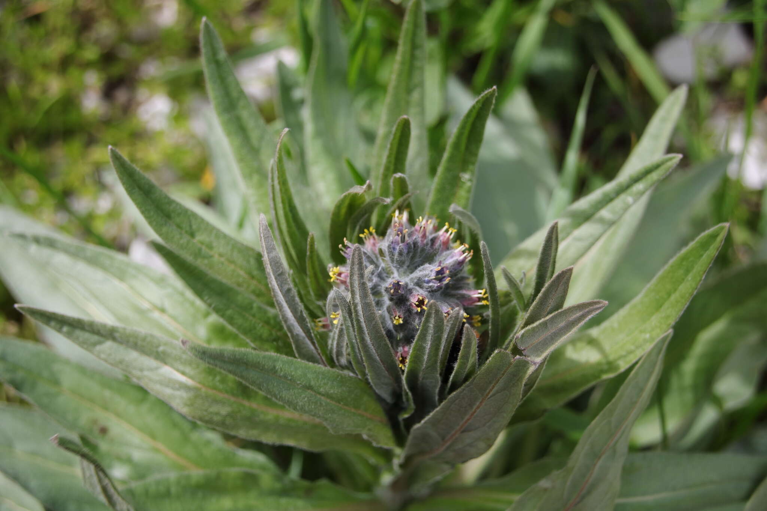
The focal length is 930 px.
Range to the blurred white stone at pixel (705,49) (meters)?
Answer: Roughly 0.470 m from the viewpoint.
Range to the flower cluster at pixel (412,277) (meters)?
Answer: Roughly 0.239 m from the viewpoint.
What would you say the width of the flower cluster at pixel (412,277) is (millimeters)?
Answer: Around 39 mm across.
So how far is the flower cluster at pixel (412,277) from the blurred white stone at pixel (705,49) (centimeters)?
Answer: Approximately 30.0 cm.
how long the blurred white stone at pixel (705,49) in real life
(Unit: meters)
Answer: Estimated 0.050 m.
